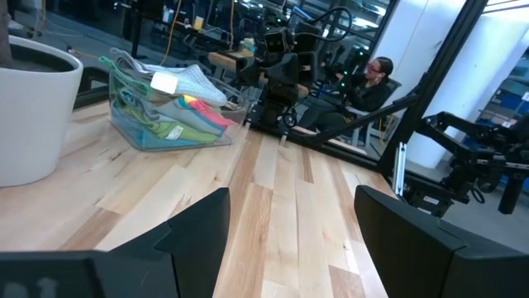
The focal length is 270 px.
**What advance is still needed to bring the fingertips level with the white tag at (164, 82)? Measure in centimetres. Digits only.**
32.5

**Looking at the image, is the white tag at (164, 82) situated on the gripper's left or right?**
left

